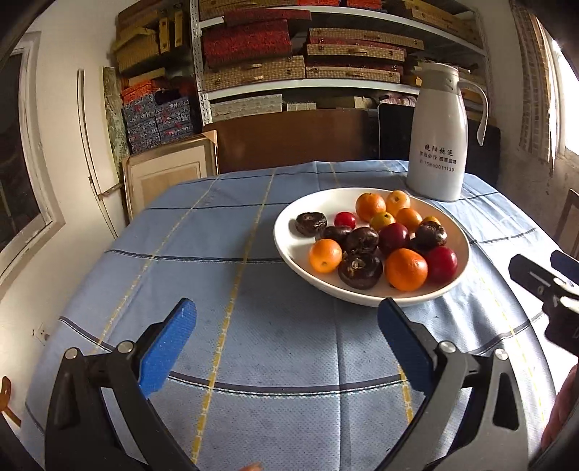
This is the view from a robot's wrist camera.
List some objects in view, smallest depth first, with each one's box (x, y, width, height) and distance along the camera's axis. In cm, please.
1. orange fruit: [384, 248, 44, 43], 18.1 cm
2. dark brown chestnut: [338, 253, 45, 36], 20.7 cm
3. orange fruit: [309, 239, 33, 35], 21.7 cm
4. dark brown chestnut: [344, 227, 35, 26], 22.4 cm
5. orange fruit: [370, 212, 26, 20], 26.7 cm
6. orange fruit: [396, 208, 26, 26], 27.1 cm
7. white plate: [274, 188, 196, 119], 27.1 cm
8. red cherry tomato: [334, 212, 22, 17], 28.9 cm
9. dark brown chestnut: [295, 212, 32, 25], 29.1 cm
10. orange fruit: [356, 193, 30, 29], 30.3 cm
11. orange fruit: [385, 190, 26, 28], 31.2 cm
12. white thermos jug: [407, 63, 81, 138], 34.4 cm
13. brown woven box: [204, 56, 101, 36], 88.3 cm
14. brown woven box: [306, 66, 94, 17], 89.8 cm
15. wooden picture frame: [123, 131, 96, 89], 108.1 cm

